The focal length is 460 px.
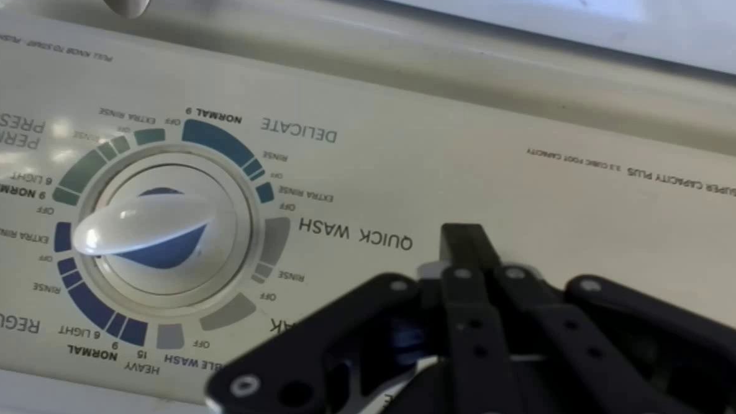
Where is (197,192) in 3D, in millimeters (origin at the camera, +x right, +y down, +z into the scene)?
(-68, -6, 185)

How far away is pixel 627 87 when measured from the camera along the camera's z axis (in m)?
0.219

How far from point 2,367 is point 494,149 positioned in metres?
0.218

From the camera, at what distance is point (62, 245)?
0.183 m

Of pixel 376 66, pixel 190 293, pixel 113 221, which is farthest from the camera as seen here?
pixel 376 66

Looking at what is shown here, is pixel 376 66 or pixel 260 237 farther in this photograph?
pixel 376 66

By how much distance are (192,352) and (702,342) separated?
167 mm

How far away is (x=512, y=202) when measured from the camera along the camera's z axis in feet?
0.639

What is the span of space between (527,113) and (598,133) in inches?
1.43

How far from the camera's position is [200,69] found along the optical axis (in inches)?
7.86

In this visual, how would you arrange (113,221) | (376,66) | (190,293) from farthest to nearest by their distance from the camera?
1. (376,66)
2. (190,293)
3. (113,221)

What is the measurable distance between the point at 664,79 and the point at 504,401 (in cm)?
20.9

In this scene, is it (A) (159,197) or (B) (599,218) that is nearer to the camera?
(A) (159,197)

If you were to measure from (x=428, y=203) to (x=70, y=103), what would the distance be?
0.155 meters

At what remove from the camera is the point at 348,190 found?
19.1 centimetres

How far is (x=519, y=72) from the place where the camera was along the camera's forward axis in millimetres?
221

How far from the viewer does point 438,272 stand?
0.461 ft

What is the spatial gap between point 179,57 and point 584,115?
19.4 centimetres

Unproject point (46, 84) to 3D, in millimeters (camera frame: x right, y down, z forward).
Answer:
(-134, -51, 194)

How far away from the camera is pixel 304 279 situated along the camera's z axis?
185 millimetres

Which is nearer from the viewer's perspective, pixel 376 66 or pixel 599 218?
pixel 599 218

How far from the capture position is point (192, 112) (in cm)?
19.4

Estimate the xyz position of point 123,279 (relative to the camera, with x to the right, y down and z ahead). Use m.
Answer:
(-0.096, 0.028, 0.180)
